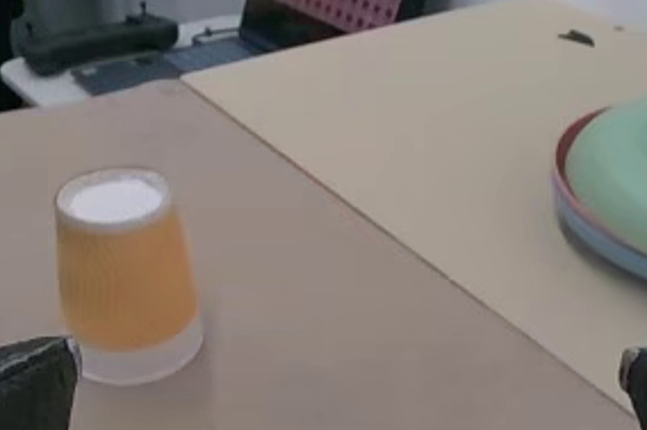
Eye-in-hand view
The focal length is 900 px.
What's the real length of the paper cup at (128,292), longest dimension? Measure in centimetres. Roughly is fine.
10cm

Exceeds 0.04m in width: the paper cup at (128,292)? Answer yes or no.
yes

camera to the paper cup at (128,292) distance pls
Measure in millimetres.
413mm

